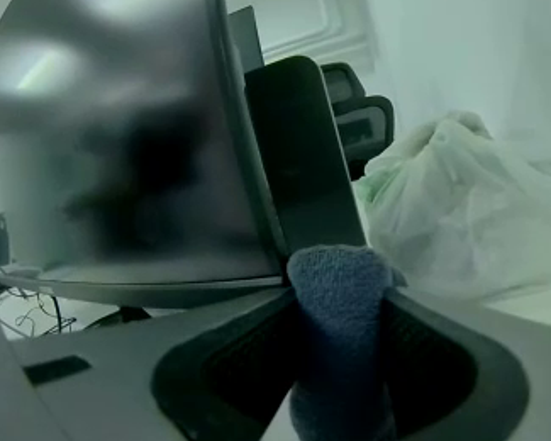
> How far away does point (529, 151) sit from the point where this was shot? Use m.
The depth is 0.168 meters.
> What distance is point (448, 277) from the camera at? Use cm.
Its depth is about 22.6 centimeters.
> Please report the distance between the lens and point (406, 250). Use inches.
Roughly 10.1 inches from the viewpoint.
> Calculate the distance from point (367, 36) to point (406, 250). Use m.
I get 3.099 meters.
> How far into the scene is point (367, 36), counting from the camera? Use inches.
Point (367, 36) sits about 91.4 inches away.
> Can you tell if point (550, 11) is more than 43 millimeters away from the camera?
yes
